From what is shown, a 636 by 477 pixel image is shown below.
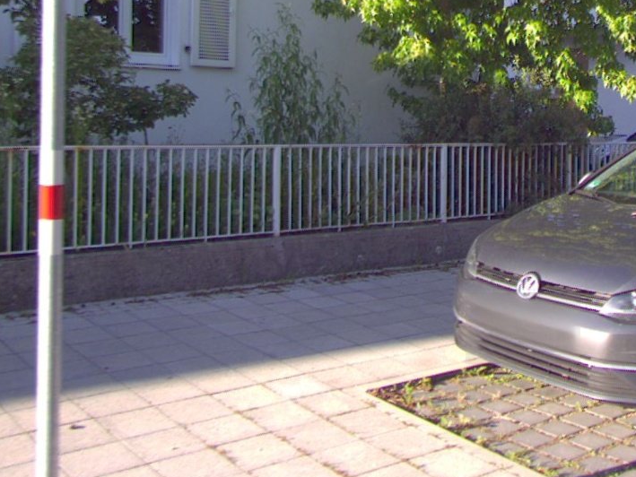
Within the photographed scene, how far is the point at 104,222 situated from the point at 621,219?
153 inches

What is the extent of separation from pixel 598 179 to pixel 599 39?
4.66m

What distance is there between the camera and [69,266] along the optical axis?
653 cm

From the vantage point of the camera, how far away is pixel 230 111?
1015cm

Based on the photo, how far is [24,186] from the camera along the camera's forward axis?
7.61 meters

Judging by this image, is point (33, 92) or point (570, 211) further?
point (33, 92)

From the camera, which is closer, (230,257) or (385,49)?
(230,257)

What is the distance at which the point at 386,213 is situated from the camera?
9.51m

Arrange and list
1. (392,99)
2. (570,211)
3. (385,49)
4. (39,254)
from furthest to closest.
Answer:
(392,99)
(385,49)
(39,254)
(570,211)

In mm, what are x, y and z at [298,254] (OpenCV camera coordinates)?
(-150, 122, 7613)

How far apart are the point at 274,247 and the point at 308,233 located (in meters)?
0.35

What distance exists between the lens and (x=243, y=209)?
7395mm

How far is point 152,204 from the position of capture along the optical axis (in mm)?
7124

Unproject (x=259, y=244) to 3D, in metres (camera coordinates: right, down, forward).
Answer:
(-0.46, 0.04, 7.40)

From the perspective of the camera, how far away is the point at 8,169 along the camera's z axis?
292 inches

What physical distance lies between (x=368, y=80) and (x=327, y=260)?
4054 millimetres

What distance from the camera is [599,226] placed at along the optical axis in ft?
14.9

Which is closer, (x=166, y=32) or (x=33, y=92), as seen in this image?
(x=33, y=92)

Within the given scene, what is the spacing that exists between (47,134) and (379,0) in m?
3.93

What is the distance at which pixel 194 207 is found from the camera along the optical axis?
7.37 metres

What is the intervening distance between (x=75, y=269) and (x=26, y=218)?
0.48 meters

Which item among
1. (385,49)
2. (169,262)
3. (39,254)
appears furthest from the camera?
(385,49)

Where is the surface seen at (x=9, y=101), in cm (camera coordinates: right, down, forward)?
(-235, -102, 702)
